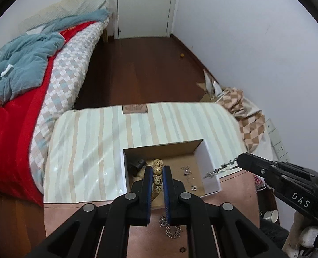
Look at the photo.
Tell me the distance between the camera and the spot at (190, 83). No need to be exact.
126cm

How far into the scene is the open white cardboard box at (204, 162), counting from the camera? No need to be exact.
29cm

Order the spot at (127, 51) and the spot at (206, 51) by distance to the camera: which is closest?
the spot at (206, 51)

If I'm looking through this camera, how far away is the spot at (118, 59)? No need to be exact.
138cm

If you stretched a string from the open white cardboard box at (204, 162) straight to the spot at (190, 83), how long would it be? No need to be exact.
112cm

